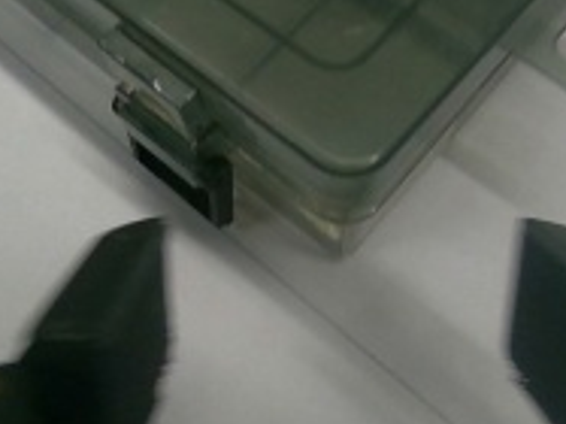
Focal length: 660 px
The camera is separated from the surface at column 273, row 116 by 100 mm.
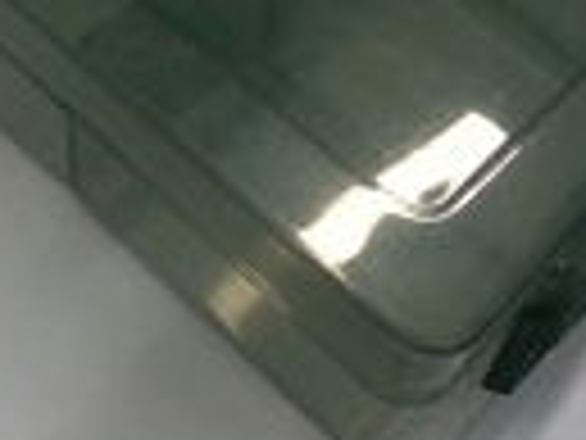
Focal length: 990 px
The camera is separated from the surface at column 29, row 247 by 161 mm.
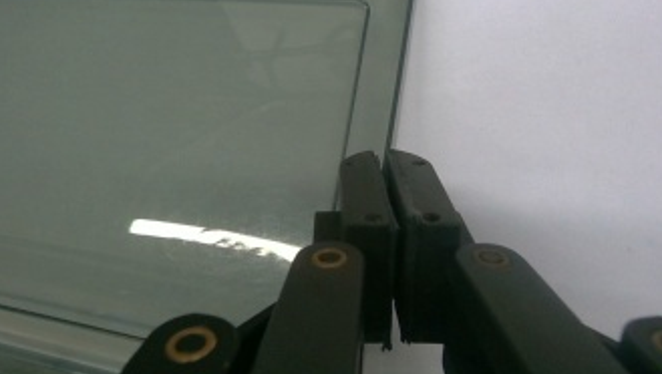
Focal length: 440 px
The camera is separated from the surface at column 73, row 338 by 132 mm.
